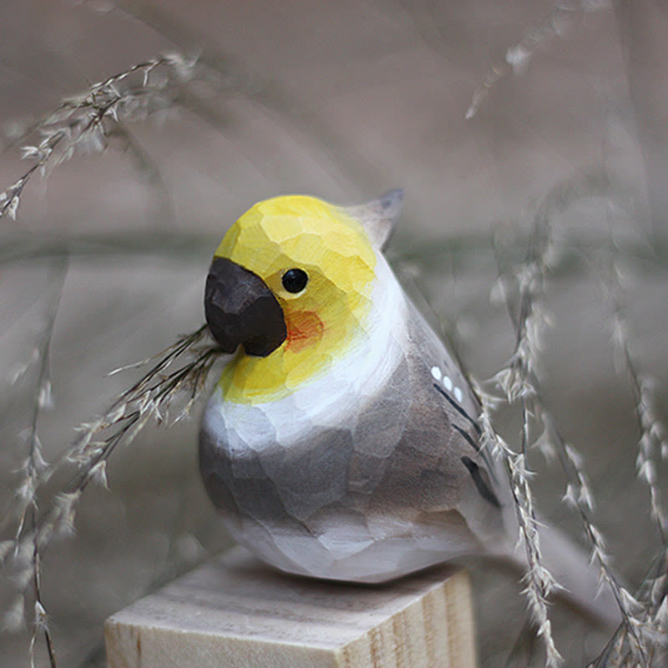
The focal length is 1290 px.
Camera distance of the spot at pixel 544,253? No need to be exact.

Depth: 0.24 metres.

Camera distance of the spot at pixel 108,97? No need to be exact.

Depth: 0.23 metres.

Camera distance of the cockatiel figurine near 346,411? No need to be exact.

Depth: 0.22 metres.

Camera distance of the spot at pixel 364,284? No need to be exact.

Depth: 0.22 metres.

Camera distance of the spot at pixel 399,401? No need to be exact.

Depth: 0.22 metres.

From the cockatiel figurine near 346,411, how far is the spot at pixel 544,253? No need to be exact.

Best guess: 0.05 metres.

